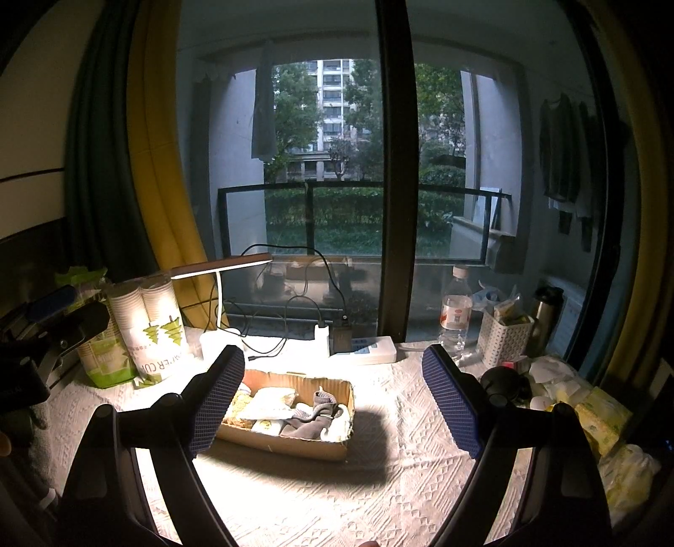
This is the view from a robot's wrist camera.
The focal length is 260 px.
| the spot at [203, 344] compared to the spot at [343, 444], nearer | spot at [343, 444] |
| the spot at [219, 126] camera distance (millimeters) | 558 |
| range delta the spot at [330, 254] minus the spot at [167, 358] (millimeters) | 225 |
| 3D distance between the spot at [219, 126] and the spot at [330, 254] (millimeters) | 463 |
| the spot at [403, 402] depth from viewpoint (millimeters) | 425 |
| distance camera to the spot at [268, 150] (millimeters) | 583 |
